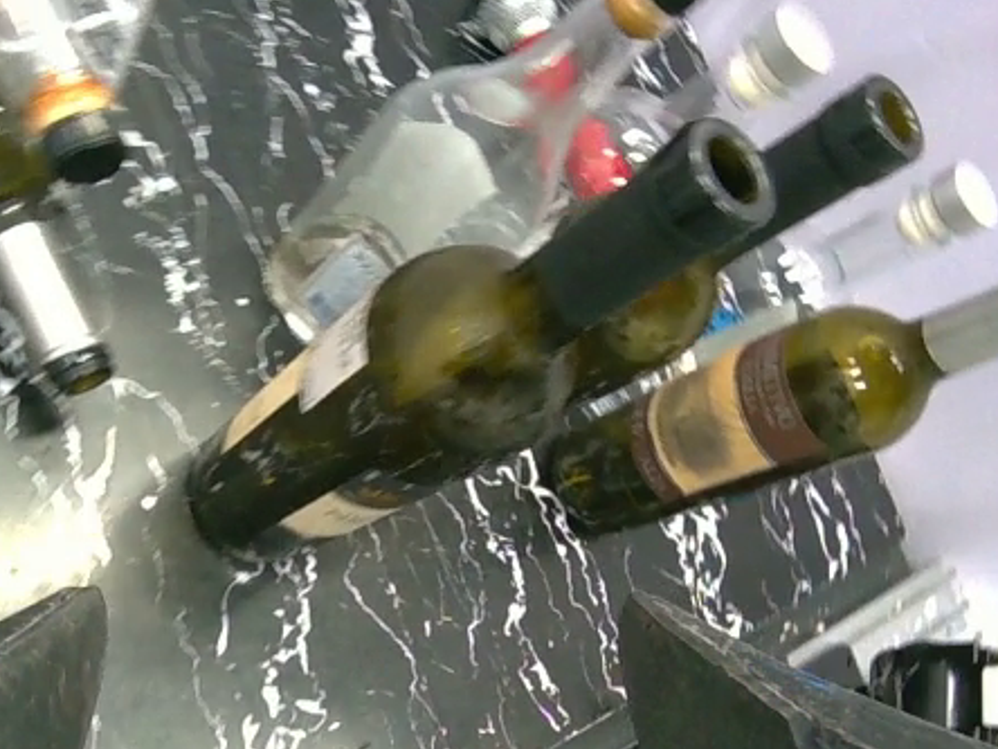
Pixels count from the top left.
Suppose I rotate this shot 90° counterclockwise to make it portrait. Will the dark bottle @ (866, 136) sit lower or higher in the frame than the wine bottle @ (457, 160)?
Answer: higher
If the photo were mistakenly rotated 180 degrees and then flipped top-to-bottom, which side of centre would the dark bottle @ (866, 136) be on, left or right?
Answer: left
